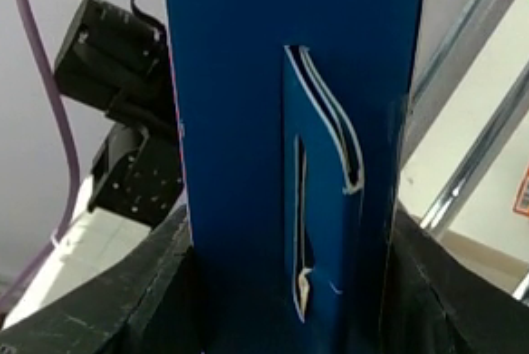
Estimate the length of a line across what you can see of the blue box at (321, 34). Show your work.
Physical span ≈ 3.1 cm
Edge pixels: (171, 34), (415, 34)
Apparent span = 415 - 171 = 244 px
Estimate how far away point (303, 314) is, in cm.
12.0
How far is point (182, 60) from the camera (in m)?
0.093
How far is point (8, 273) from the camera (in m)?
0.889
